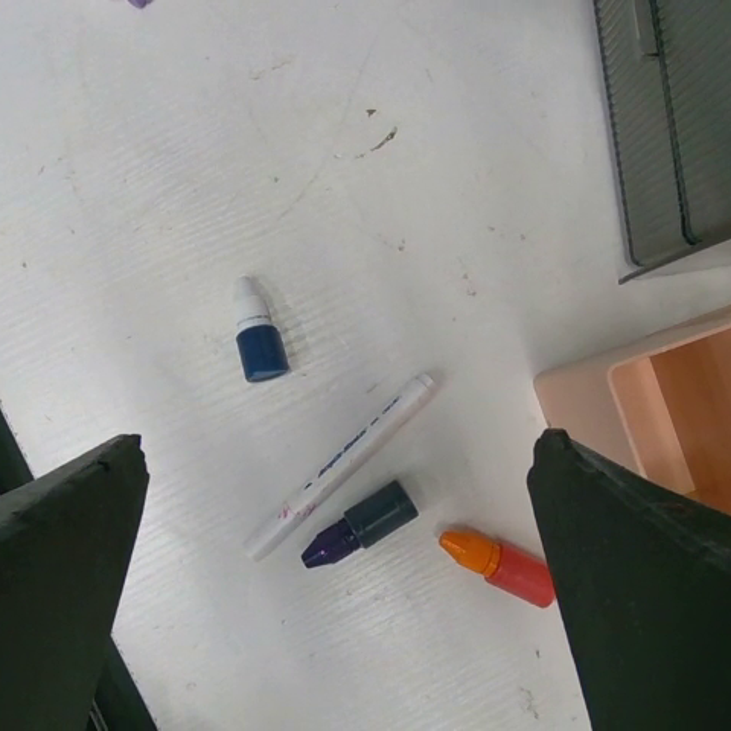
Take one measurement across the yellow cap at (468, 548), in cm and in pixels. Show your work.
Physical span ≈ 2.9 cm
Endpoints: (441, 535), (498, 563)
Apparent span = √((498 − 441)² + (563 − 535)²) = 64 px
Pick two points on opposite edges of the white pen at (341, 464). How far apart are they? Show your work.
Physical span ≈ 12.4 cm
Endpoints: (248, 554), (432, 378)
Apparent span = √((432 − 248)² + (554 − 378)²) = 255 px
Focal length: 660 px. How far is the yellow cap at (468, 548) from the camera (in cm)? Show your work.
Distance from the camera = focal length × physical span ÷ apparent span = 660 × 2.9 ÷ 64 = 29.9 cm
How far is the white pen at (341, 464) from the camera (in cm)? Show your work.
Distance from the camera = focal length × physical span ÷ apparent span = 660 × 12.4 ÷ 255 = 32.1 cm
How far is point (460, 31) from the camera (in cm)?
34.3
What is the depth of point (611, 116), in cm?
33.8
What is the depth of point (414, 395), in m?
0.32
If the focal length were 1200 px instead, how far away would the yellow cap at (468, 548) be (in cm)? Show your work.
Distance from the camera = focal length × physical span ÷ apparent span = 1200 × 2.9 ÷ 64 = 54.4 cm
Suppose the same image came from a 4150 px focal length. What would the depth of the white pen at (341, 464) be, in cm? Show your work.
Distance from the camera = focal length × physical span ÷ apparent span = 4150 × 12.4 ÷ 255 = 201.8 cm
